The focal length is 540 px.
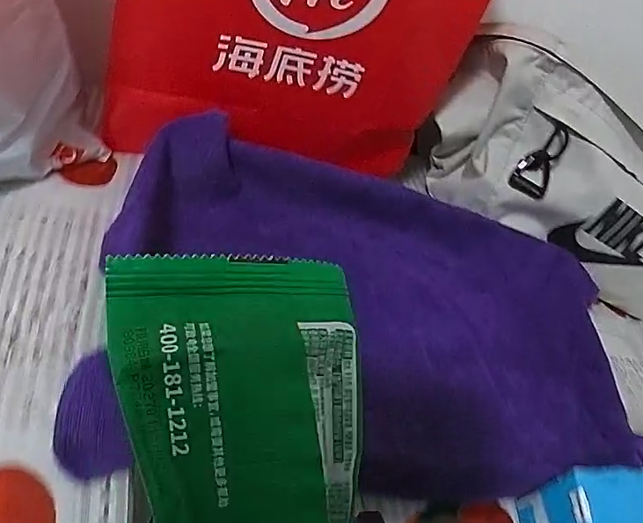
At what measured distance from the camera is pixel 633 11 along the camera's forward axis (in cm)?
45.8

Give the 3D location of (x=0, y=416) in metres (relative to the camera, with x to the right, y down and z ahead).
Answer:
(-0.145, 0.064, 0.206)

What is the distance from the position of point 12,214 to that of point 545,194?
0.378 meters

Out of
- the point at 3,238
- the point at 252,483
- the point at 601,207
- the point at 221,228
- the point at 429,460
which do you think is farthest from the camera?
the point at 601,207

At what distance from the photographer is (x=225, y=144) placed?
1.109ft

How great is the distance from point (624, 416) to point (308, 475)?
1.043ft

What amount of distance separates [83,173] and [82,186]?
0.045 feet

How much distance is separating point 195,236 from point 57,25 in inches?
6.39

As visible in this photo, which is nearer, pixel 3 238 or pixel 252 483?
pixel 252 483

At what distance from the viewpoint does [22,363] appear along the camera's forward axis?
0.228m

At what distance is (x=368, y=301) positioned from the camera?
13.38 inches

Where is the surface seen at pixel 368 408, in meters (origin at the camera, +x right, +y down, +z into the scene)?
(0.026, 0.078, 0.282)

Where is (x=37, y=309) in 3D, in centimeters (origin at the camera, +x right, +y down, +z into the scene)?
(-14.6, 1.9, 25.2)

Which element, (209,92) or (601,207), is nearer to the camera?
(209,92)

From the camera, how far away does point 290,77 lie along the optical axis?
1.129ft

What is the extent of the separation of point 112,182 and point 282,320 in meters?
0.270

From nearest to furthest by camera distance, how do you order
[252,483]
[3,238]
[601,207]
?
1. [252,483]
2. [3,238]
3. [601,207]

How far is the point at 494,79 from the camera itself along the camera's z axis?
0.396 meters

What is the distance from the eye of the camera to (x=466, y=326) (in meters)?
0.362

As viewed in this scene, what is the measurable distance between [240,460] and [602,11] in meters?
0.563

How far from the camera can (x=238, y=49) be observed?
0.323 metres

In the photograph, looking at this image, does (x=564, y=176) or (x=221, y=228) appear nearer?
(x=221, y=228)

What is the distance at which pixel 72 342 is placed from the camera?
24.7 centimetres
